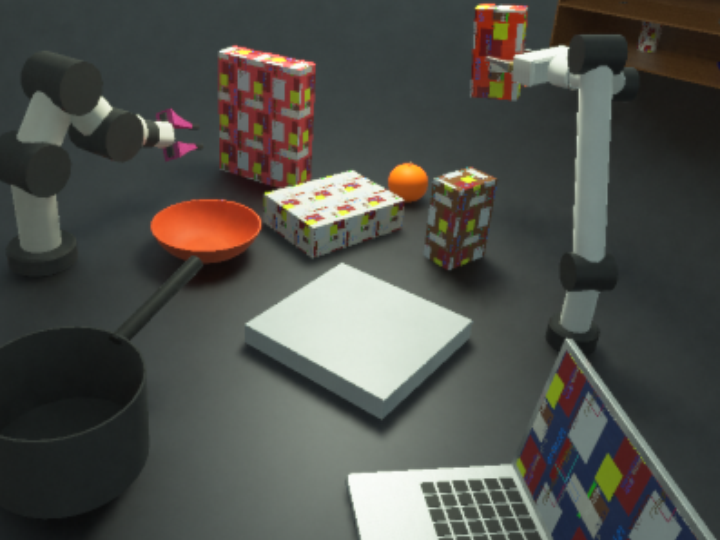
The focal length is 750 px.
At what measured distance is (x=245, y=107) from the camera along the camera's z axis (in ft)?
4.967

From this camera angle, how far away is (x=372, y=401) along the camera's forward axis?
98.9 centimetres

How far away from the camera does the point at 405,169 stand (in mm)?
1513

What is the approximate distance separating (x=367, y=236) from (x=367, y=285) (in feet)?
0.683

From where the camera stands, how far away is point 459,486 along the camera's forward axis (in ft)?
2.930

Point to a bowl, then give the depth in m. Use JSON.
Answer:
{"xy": [205, 229], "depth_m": 1.368}

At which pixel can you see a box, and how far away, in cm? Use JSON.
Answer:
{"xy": [360, 337], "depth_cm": 108.4}

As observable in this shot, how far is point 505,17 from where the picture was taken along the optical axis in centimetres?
136.0

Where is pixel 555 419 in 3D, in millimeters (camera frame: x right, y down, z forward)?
(211, 161, 848)

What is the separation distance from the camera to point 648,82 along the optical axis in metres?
2.411

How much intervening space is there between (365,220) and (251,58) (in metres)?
0.409

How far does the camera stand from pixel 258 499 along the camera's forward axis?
864 mm

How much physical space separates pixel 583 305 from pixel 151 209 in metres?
0.817

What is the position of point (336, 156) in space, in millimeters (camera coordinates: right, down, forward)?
(-55, -265, 1730)

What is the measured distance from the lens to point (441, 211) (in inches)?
51.00

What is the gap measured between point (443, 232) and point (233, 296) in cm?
38.0
